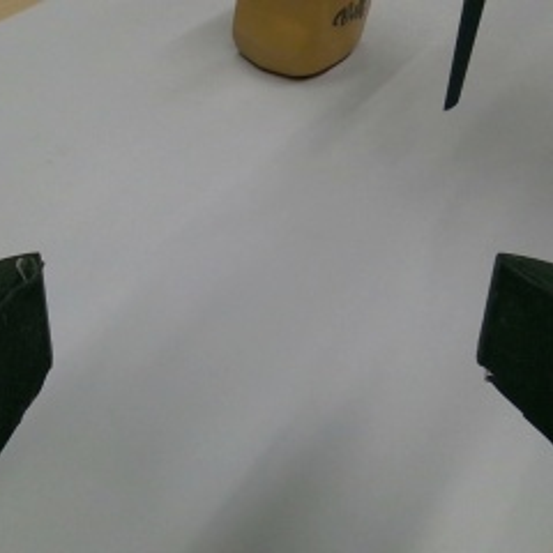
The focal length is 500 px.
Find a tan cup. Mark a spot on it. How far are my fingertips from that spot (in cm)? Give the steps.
Where the fingertips would meet: at (273, 310), depth ≈ 11.4 cm
Tan cup: at (296, 35), depth ≈ 27.2 cm
Ahead = object depth - fingertip depth = 27.2 - 11.4 = 15.8 cm
Right of the fingertips ≈ 2.6 cm
Down from the fingertips ≈ -13.9 cm
Straight-line distance = √(ahead² + right² + down²) = √(15.8² + 2.6² + (-13.9)²) = 21.2 cm
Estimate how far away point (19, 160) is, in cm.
24.9
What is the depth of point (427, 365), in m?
0.181
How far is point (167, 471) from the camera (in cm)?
15.7
